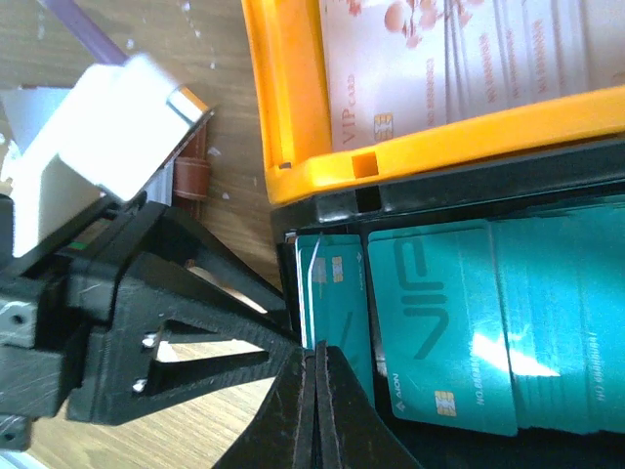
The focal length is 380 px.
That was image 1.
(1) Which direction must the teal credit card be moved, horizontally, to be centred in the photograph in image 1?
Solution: Left.
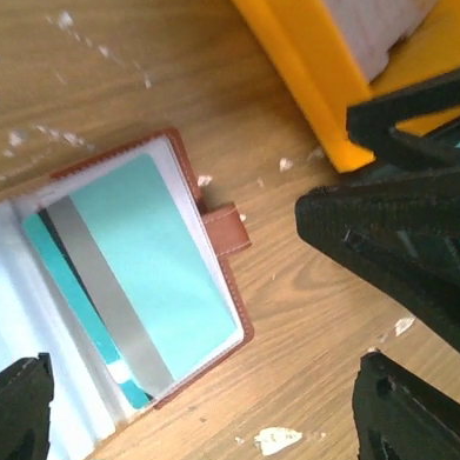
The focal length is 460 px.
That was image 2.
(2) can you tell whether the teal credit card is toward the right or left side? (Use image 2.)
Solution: Left.
